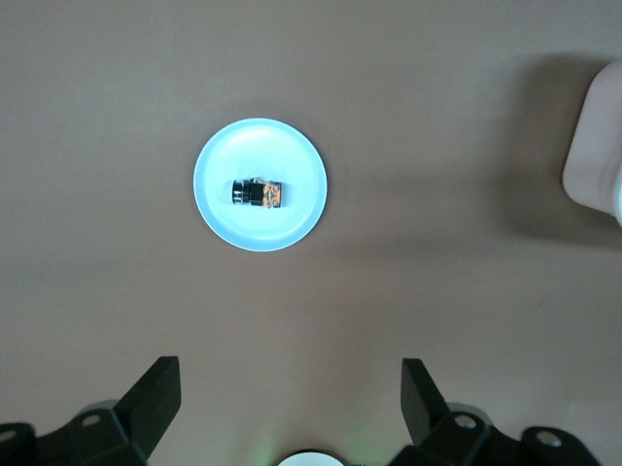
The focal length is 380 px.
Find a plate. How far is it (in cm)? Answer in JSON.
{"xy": [292, 155], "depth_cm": 52.8}
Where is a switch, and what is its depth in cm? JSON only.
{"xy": [257, 193], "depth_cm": 51.2}
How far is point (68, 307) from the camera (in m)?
0.590
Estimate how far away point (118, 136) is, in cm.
52.4
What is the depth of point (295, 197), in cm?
54.2
